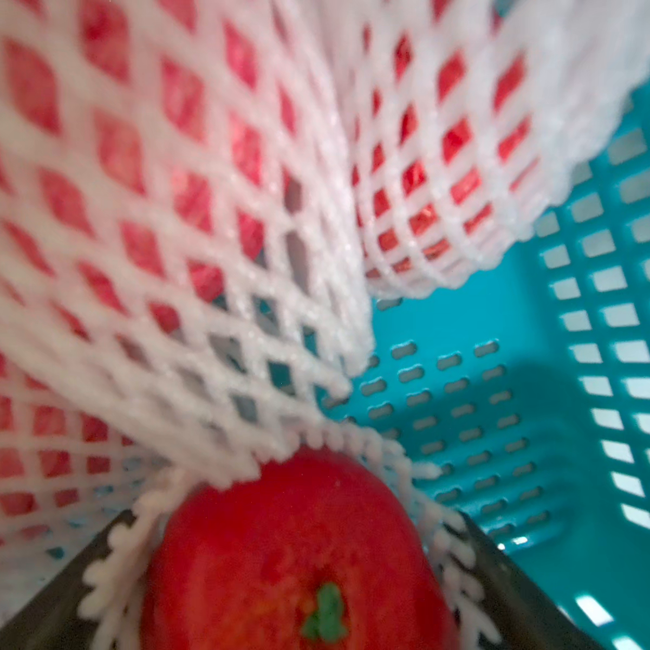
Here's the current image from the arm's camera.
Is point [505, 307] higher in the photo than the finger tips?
Yes.
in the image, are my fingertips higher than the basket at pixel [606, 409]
No.
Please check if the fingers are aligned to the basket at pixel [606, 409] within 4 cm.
No.
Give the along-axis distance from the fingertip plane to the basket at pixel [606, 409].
About 3.4 cm.
